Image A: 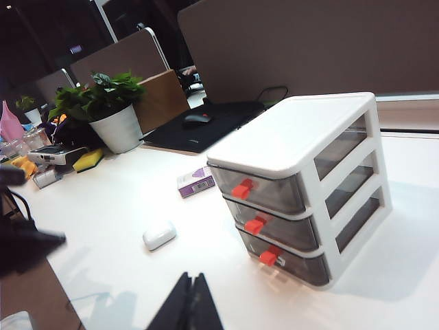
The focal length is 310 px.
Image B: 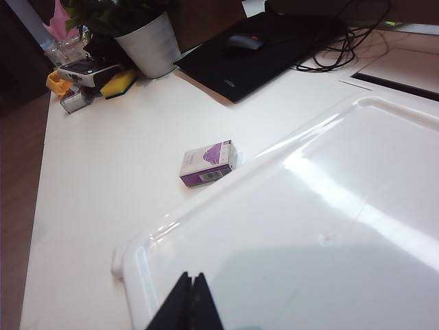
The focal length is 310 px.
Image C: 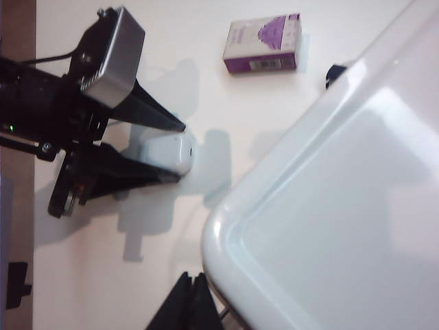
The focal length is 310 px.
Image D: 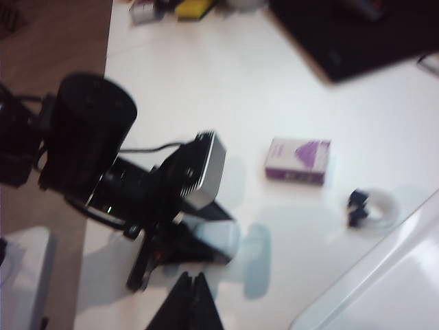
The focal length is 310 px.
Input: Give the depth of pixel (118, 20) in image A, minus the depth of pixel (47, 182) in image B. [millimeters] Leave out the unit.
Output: 770
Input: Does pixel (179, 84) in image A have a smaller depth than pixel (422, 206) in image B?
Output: No.
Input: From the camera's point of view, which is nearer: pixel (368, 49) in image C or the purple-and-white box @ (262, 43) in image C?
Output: pixel (368, 49) in image C
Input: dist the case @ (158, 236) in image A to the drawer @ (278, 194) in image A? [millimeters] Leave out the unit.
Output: 281
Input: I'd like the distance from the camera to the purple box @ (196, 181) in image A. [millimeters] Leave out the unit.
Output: 623
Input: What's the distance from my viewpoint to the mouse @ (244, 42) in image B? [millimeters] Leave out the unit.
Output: 667
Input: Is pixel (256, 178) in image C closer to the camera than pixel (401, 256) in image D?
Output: Yes.
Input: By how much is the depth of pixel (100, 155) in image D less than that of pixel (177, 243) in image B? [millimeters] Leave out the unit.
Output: 103
